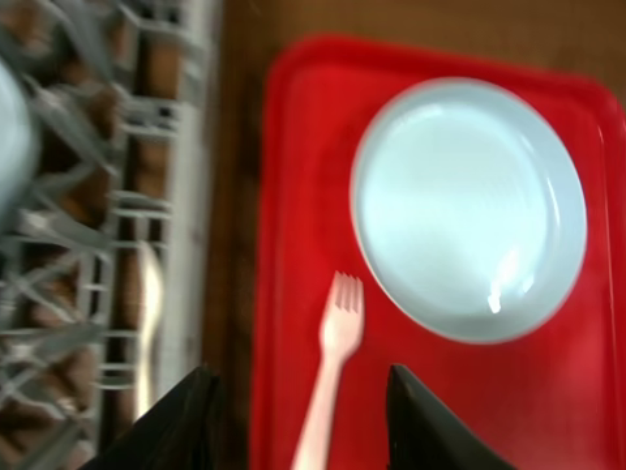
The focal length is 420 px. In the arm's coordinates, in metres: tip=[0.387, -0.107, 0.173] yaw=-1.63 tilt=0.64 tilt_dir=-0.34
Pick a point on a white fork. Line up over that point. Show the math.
White fork: pixel (343, 324)
Spot straight below the gripper: (244, 331)
Error right in the image ≈ 0.064 m
Error up in the image ≈ 0.006 m
Image right, in the arm's axes = (cos(yaw), sin(yaw)) = (cos(-1.63), sin(-1.63)) = (-0.059, -0.998)
Image up, in the arm's axes = (-sin(yaw), cos(yaw)) = (0.998, -0.059)
Move = error right × image right + error up × image up = 0.064 × (-0.059, -0.998) + 0.006 × (0.998, -0.059) = (0.002, -0.064) m
Goal = tip + move = (0.387, -0.107) + (0.002, -0.064) = (0.389, -0.171) m
Length of the move = √(0.002² + (-0.064)²) = 0.064 m
Already lined up (within 0.02 m)? 0.064 ≥ 0.02, so no
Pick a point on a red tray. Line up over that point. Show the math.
Red tray: pixel (548, 392)
Spot straight below the gripper: (244, 331)
Error right in the image ≈ 0.227 m
Error up in the image ≈ -0.045 m
Image right, in the arm's axes = (cos(yaw), sin(yaw)) = (cos(-1.63), sin(-1.63)) = (-0.059, -0.998)
Image up, in the arm's axes = (-sin(yaw), cos(yaw)) = (0.998, -0.059)
Move = error right × image right + error up × image up = 0.227 × (-0.059, -0.998) + (-0.045) × (0.998, -0.059) = (-0.058, -0.224) m
Goal = tip + move = (0.387, -0.107) + (-0.058, -0.224) = (0.329, -0.331) m
Length of the move = √((-0.058)² + (-0.224)²) = 0.231 m
Already lined up (within 0.02 m)? 0.231 ≥ 0.02, so no
